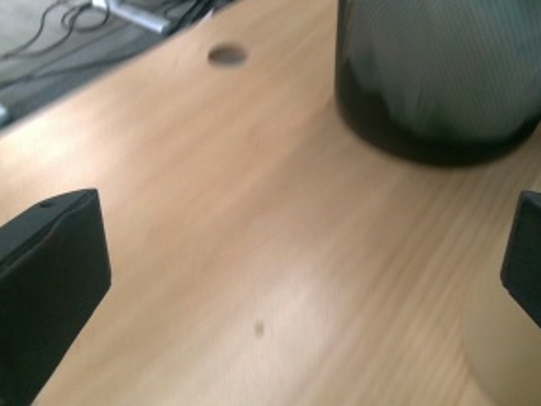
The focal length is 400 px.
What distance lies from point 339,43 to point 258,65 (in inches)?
5.24

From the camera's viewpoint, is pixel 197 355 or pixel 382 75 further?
pixel 382 75

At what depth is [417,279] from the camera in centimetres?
27.6

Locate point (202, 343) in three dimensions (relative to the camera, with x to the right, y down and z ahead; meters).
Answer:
(-0.043, 0.090, 0.255)

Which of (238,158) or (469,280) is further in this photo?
(238,158)

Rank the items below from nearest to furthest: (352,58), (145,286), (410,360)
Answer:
(410,360)
(145,286)
(352,58)

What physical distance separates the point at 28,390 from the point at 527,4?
0.299 m

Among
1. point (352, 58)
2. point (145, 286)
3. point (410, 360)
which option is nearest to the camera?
point (410, 360)

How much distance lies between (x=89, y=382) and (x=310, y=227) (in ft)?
0.589

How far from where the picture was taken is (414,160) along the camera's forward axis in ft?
1.132

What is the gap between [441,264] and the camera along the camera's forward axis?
0.926 ft

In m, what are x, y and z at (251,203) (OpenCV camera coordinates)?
(-0.016, 0.000, 0.328)

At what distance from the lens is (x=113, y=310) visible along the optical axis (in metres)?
0.274

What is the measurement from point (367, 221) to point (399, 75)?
114 millimetres

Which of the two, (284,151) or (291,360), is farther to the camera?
(284,151)

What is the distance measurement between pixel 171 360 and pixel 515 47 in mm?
299

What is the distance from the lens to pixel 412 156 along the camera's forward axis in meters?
0.344

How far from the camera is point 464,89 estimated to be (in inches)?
11.31

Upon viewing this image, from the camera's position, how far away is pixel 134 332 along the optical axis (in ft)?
0.862

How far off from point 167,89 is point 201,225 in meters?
0.191

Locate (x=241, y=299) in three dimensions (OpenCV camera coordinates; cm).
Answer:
(-1.9, 6.6, 27.4)

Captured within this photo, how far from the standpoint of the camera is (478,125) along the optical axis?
12.15 inches

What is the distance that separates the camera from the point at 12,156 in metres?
0.377
